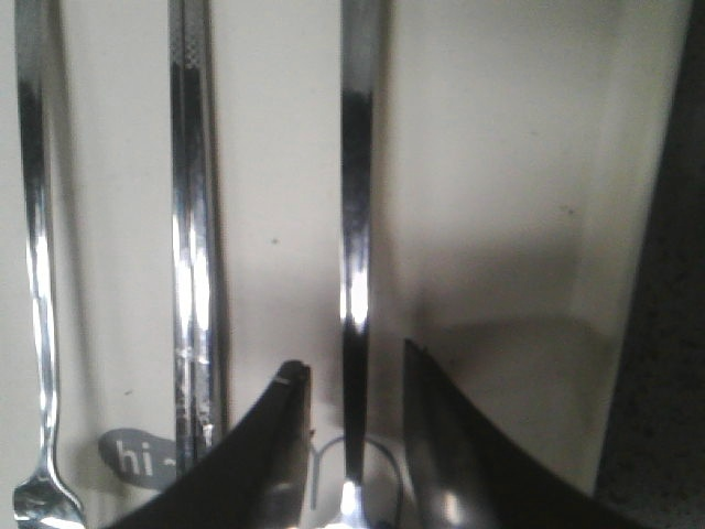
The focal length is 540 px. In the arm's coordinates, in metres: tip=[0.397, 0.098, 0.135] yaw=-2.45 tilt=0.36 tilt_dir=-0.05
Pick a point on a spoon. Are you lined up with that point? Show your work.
Spoon: at (45, 504)
Spot straight below the gripper: (380, 374)
Gap right in the picture: about -0.090 m
Gap up in the picture: about -0.038 m
Picture right, in the arm's axes = (cos(yaw), sin(yaw)) = (cos(-2.45), sin(-2.45)) = (-0.770, -0.638)
Picture up, in the arm's axes = (-sin(yaw), cos(yaw)) = (0.638, -0.770)
Move = gap right * picture right + gap up * picture up = -0.090 * (-0.770, -0.638) + (-0.038) * (0.638, -0.770) = (0.045, 0.087) m
Target = tip + move = (0.397, 0.098) + (0.045, 0.087) = (0.442, 0.185) m
Distance to move = sqrt(0.045^2 + 0.087^2) = 0.098 m
Lined up (within 0.02 m)? 0.098 >= 0.02, so no
